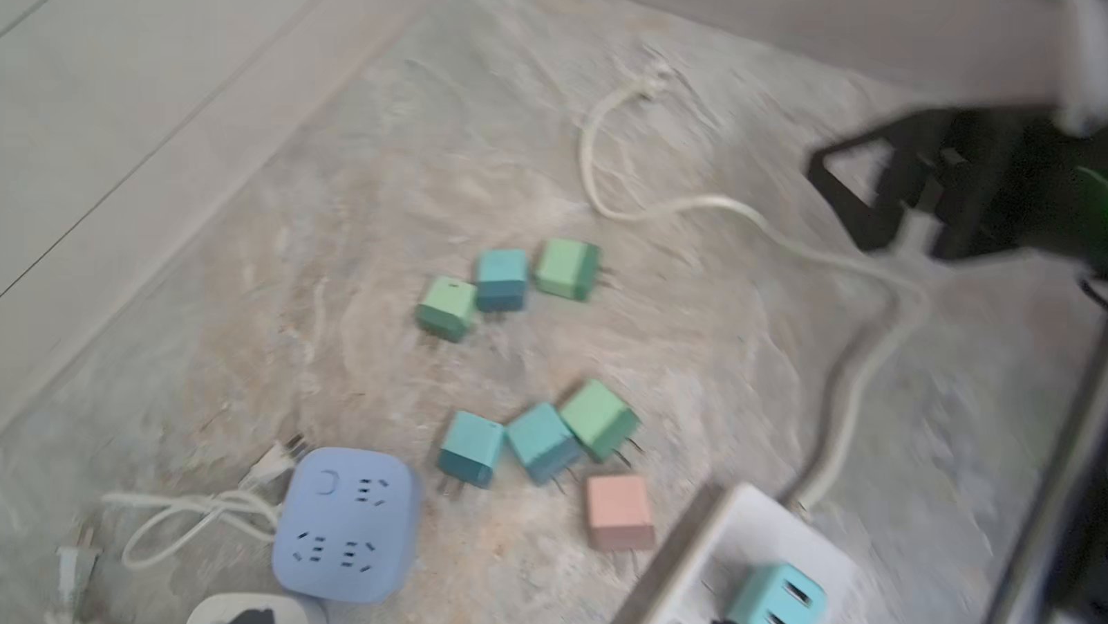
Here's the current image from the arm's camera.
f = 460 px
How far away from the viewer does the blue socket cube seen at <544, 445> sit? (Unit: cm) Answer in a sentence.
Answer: From where the picture was taken, the blue socket cube seen at <544, 445> is about 33.9 centimetres away.
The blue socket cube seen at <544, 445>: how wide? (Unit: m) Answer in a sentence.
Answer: The blue socket cube seen at <544, 445> is approximately 0.041 metres in width.
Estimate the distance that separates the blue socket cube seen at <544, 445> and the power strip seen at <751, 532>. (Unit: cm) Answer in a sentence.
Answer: A string stretched from the blue socket cube seen at <544, 445> to the power strip seen at <751, 532> would measure 14.1 centimetres.
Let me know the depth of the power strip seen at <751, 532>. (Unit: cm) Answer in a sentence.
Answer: The power strip seen at <751, 532> sits 29.2 centimetres from the camera.
